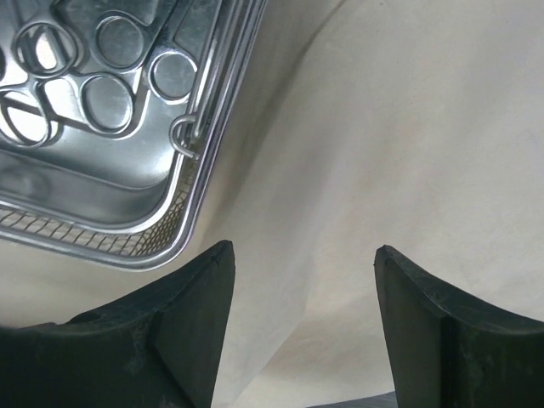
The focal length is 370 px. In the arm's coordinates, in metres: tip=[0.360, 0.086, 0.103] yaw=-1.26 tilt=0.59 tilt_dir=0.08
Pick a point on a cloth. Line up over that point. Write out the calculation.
Cloth: at (449, 132)
Going straight down, the gripper lands at: (285, 199)
Gap right in the image: about 0.103 m
Gap up in the image: about 0.039 m
Image right, in the arm's axes = (cos(yaw), sin(yaw)) = (cos(-1.26), sin(-1.26)) = (0.306, -0.952)
Image up, in the arm's axes = (-sin(yaw), cos(yaw)) = (0.952, 0.306)
Move = gap right * image right + gap up * image up = 0.103 * (0.306, -0.952) + 0.039 * (0.952, 0.306) = (0.069, -0.086) m
New position = tip + move = (0.360, 0.086) + (0.069, -0.086) = (0.429, 0.000) m
Length of the move = sqrt(0.069^2 + (-0.086)^2) = 0.110 m
Lined up already (within 0.02 m)? 0.110 >= 0.02, so no
